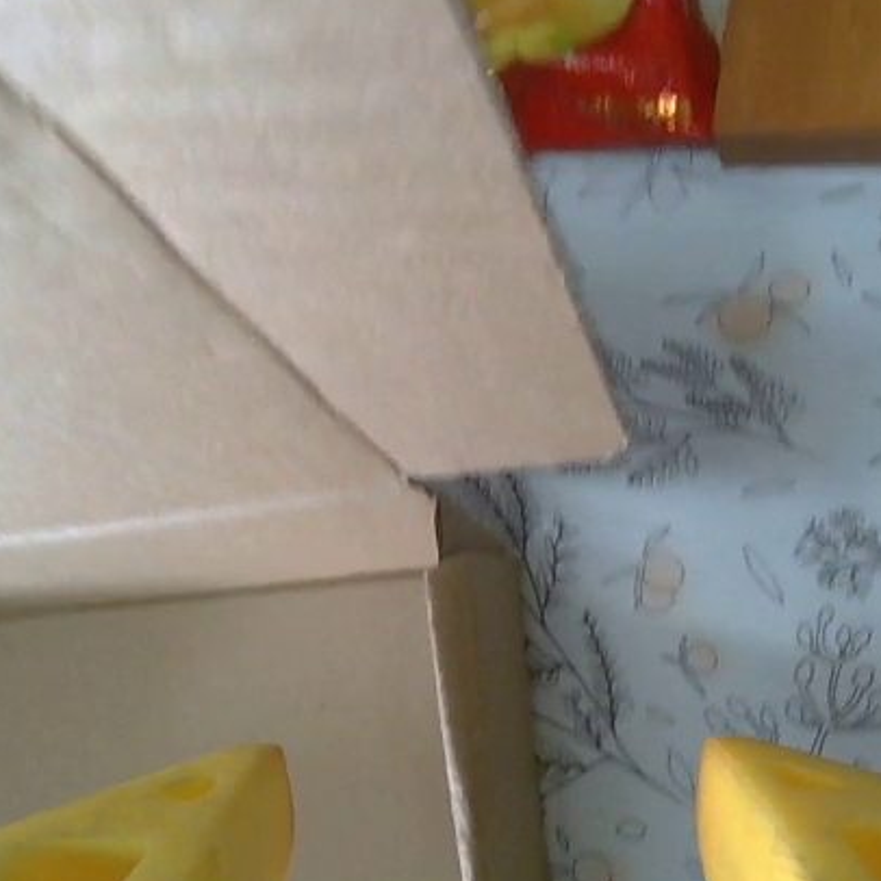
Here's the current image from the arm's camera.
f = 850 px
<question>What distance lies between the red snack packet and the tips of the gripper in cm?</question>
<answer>15.5 cm</answer>
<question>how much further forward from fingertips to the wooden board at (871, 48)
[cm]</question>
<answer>11.8 cm</answer>
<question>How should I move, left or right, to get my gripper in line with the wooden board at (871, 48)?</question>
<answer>Right</answer>
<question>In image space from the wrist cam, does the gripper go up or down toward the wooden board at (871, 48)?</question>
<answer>Up</answer>
